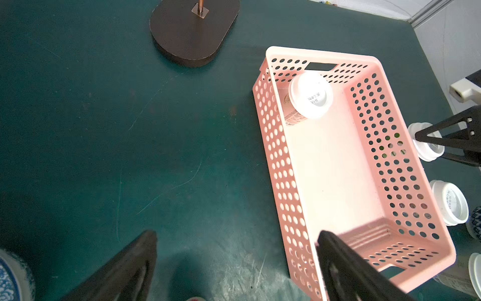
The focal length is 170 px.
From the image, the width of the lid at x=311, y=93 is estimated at 68 millimeters.
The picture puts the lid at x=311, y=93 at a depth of 263 millimeters.
